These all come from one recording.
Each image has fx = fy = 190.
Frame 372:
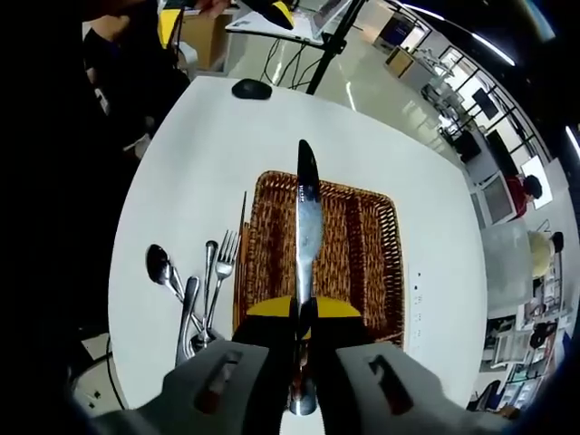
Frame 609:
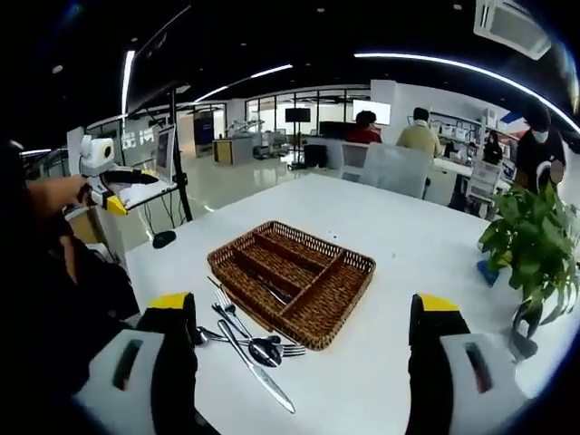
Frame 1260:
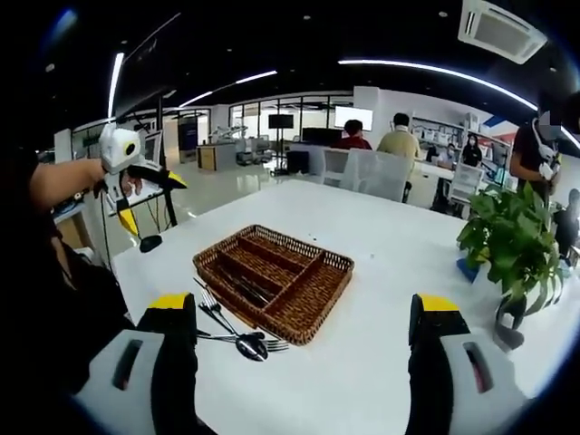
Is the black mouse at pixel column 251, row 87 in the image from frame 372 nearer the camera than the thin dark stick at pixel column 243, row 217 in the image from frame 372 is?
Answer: No.
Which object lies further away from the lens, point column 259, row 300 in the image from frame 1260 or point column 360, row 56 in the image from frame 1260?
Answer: point column 360, row 56 in the image from frame 1260
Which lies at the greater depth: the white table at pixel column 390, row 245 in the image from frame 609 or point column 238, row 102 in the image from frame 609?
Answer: point column 238, row 102 in the image from frame 609
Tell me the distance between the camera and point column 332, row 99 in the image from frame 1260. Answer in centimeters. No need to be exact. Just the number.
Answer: 547
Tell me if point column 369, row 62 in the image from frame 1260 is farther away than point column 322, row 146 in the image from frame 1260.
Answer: No.
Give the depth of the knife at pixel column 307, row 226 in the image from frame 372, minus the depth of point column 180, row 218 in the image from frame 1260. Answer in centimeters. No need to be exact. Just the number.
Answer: -251
